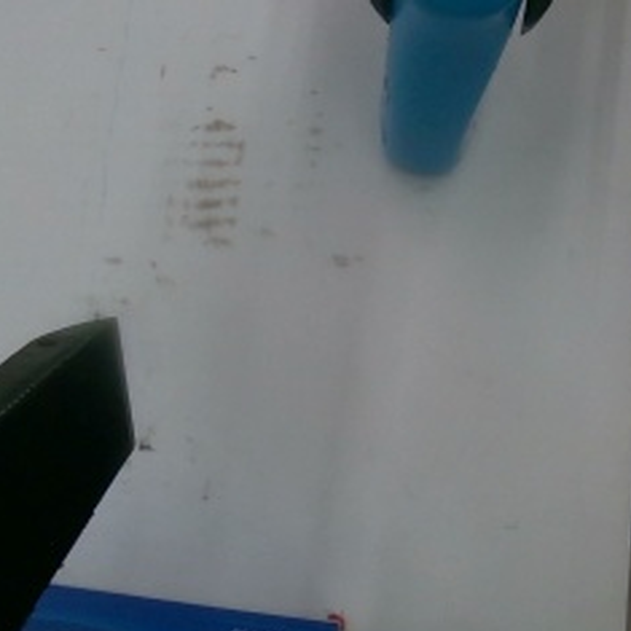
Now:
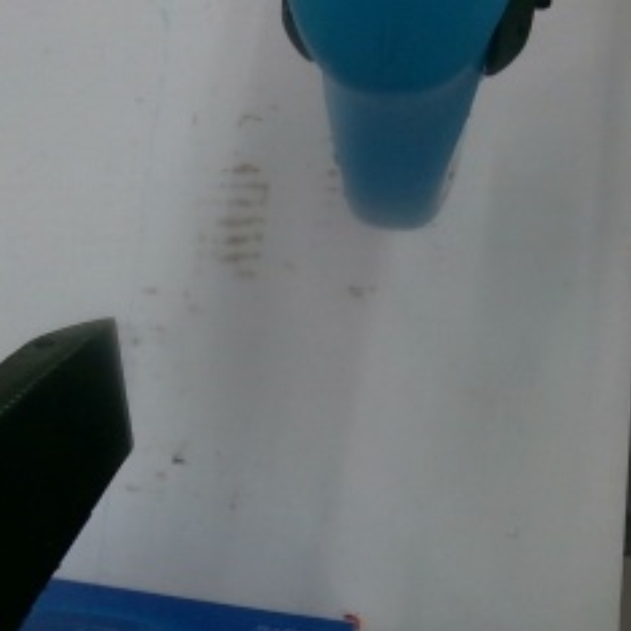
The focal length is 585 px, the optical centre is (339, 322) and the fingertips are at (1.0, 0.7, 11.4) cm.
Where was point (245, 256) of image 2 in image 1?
[219, 222]
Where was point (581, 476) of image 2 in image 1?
[587, 463]
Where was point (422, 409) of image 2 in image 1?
[415, 391]
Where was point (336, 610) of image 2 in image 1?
[320, 610]
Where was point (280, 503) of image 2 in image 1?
[259, 494]
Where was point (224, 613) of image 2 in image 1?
[195, 614]
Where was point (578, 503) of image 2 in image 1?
[584, 492]
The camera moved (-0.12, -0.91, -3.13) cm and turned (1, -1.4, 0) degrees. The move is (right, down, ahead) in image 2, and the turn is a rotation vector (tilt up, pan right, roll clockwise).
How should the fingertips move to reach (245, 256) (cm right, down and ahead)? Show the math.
In image 1: (219, 222)
Lens distortion: small
Corrected for the turn = (219, 222) rotated by (-1, 1.4, 0) degrees = (234, 233)
Parallax in y = 233 - 256 = -23 px
Pixels from centre = 233 - 322 = -89 px
Depth = (focal length * move down - pixels from centre * move ahead) / parallax = (585 * (-0.91) - (-89) * (-3.13)) / (-23) = (-532.35 - 278.57) / (-23) = -810.92 / (-23) = 35.3 cm
Right of the camera = (x - centre x) * depth / focal length = (245 - 339) * 35.3 / 585 = -5.7 cm
Down from the camera = (y - centre y) * depth / focal length = (256 - 322) * 35.3 / 585 = -4.0 cm
Offset = (right, down, depth) - fingertips = (-5.7, -4.0, 35.3) - (1.0, 0.7, 11.4) = (-6.7, -4.7, 23.9) cm
Between the fingers? no
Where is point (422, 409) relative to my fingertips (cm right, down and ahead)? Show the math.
In image 1: (415, 391)
Lens distortion: small
Corrected for the turn = (415, 391) rotated by (-1, 1.4, 0) degrees = (430, 402)
Parallax in x = 430 - 422 = 8 px, too small to triangulate
Depth ≈ 33.9 cm
Right of the camera = (x - centre x) * depth / focal length = (422 - 339) * 33.9 / 585 = 4.8 cm
Down from the camera = (y - centre y) * depth / focal length = (409 - 322) * 33.9 / 585 = 5.0 cm
Offset = (right, down, depth) - fingertips = (4.8, 5.0, 33.9) - (1.0, 0.7, 11.4) = (3.8, 4.3, 22.5) cm
Between the fingers? no
